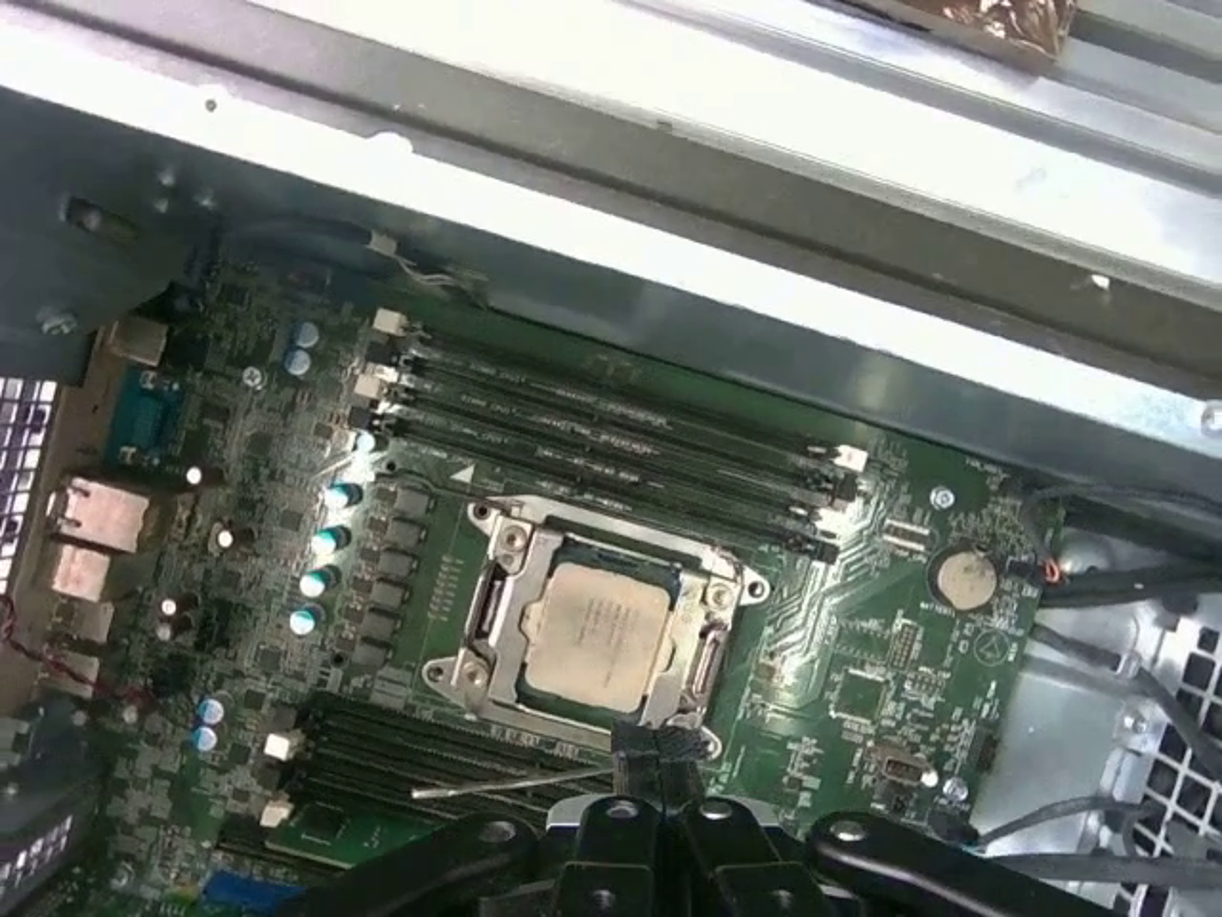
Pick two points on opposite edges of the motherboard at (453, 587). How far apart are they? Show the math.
Physical size ~ 31.7 cm
Edges: (46, 585), (1037, 591)
Size in pixels = sqrt((1037 - 46)**2 + (591 - 585)**2) = 991 px
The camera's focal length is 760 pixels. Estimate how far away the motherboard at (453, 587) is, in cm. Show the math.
Distance = focal length * physical size / size in pixels = 760 * 31.7 / 991 = 24.3 cm
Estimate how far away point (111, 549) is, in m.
0.223
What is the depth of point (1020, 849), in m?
0.277
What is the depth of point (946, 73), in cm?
27.5
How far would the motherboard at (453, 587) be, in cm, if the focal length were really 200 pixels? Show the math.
Distance = focal length * physical size / size in pixels = 200 * 31.7 / 991 = 6.4 cm
